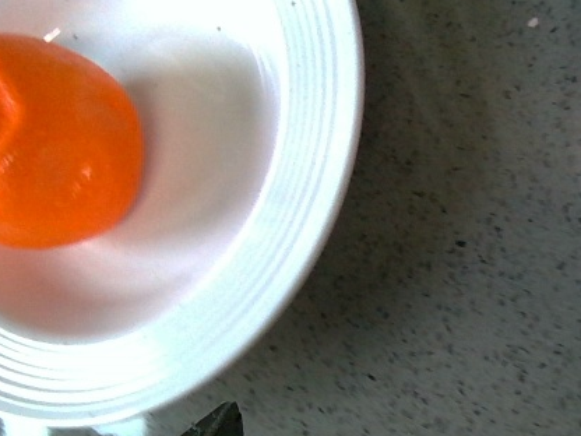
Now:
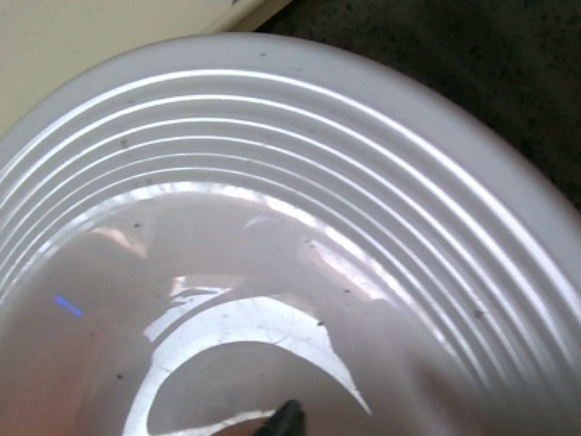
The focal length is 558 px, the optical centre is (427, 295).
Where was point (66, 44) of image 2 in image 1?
out of view
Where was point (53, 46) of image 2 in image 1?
out of view
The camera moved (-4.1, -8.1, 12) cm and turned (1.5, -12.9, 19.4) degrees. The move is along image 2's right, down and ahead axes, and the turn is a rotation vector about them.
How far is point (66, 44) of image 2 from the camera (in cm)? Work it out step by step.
Same point in image 1: out of view, so can't triangulate
Estimated depth ≈ 16.2 cm
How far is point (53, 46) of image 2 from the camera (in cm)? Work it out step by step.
Same point in image 1: out of view, so can't triangulate
Estimated depth ≈ 16.5 cm
